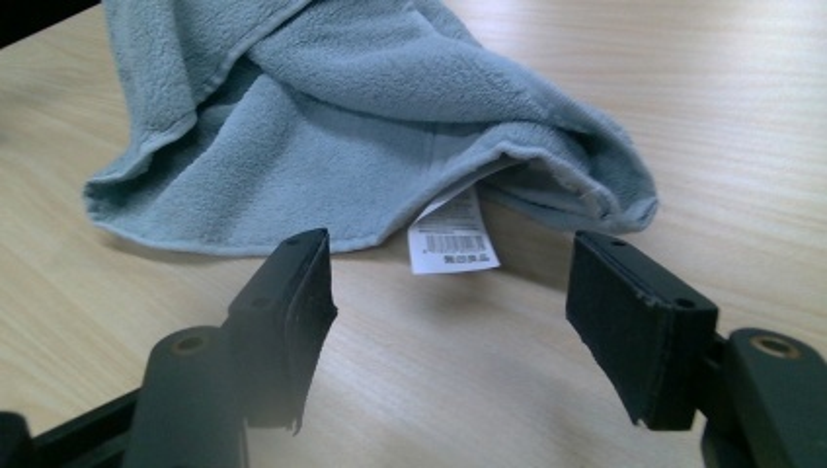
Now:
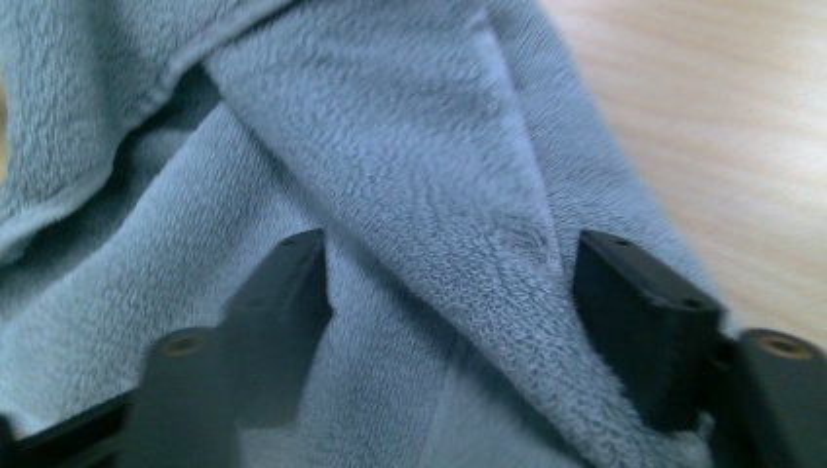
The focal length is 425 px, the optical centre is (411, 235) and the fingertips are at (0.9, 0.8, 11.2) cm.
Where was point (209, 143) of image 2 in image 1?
[259, 93]
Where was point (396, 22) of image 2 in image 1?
[363, 12]
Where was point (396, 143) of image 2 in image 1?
[376, 58]
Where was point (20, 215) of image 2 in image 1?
[151, 139]
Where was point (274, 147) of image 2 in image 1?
[301, 86]
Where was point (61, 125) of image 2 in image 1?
[173, 85]
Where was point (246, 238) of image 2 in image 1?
[290, 144]
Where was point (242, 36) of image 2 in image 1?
[274, 32]
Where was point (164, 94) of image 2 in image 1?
[221, 78]
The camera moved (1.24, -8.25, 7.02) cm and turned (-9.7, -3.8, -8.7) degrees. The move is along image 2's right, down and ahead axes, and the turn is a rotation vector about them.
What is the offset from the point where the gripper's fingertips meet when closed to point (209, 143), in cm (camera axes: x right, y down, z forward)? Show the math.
In image 1: (259, 93)
Lens distortion: small
Corrected for the turn = (259, 93) rotated by (9.7, 3.8, 8.7) degrees = (309, -10)
Disparity in y = -10 - 143 = -153 px
Pixels from centre = -10 - 235 = -245 px
Depth = (focal length * move down - pixels from centre * move ahead) / disparity = (425 * (-8.25) - (-245) * 7.02) / (-153) = (-3506.25 - (-1719.9)) / (-153) = -1786.35 / (-153) = 11.7 cm
Right of the camera = (x - centre x) * depth / focal length = (209 - 411) * 11.7 / 425 = -5.6 cm
Down from the camera = (y - centre y) * depth / focal length = (143 - 235) * 11.7 / 425 = -2.5 cm
Offset = (right, down, depth) - fingertips = (-5.6, -2.5, 11.7) - (0.9, 0.8, 11.2) = (-6.5, -3.3, 0.5) cm
Would the fingertips close on that exact spot? no
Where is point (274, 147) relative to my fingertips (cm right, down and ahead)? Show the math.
In image 1: (301, 86)
Lens distortion: small
Corrected for the turn = (301, 86) rotated by (9.7, 3.8, 8.7) degrees = (354, -12)
Disparity in y = -12 - 147 = -159 px
Pixels from centre = -12 - 235 = -247 px
Depth = (focal length * move down - pixels from centre * move ahead) / disparity = (425 * (-8.25) - (-247) * 7.02) / (-159) = (-3506.25 - (-1733.94)) / (-159) = -1772.31 / (-159) = 11.1 cm
Right of the camera = (x - centre x) * depth / focal length = (274 - 411) * 11.1 / 425 = -3.6 cm
Down from the camera = (y - centre y) * depth / focal length = (147 - 235) * 11.1 / 425 = -2.3 cm
Offset = (right, down, depth) - fingertips = (-3.6, -2.3, 11.1) - (0.9, 0.8, 11.2) = (-4.5, -3.1, -0.1) cm
Would the fingertips close on that exact spot? no
